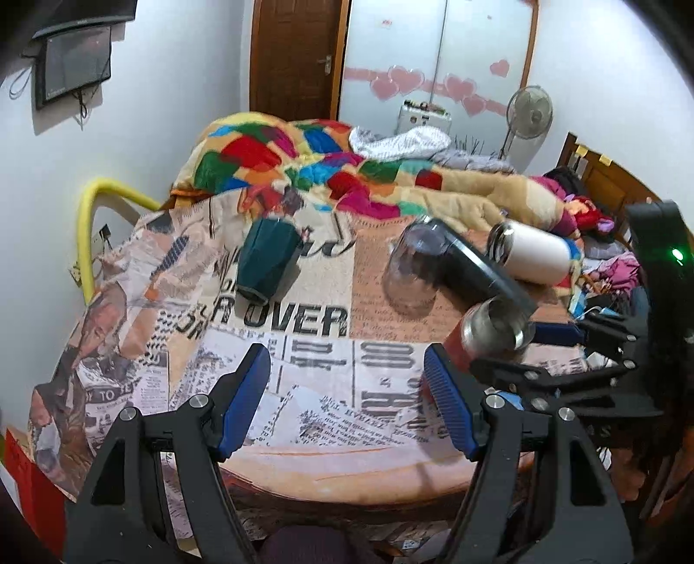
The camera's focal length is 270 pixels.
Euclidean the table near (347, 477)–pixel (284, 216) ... 45.2 cm
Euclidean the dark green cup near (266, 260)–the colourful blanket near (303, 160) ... 67.4 cm
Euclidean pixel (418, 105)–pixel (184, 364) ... 200.1 cm
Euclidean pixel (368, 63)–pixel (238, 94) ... 141.0 cm
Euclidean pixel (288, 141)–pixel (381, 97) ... 139.2 cm
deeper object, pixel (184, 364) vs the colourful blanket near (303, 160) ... the colourful blanket near (303, 160)
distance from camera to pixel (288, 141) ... 80.2 cm
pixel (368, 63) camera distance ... 152.4 cm
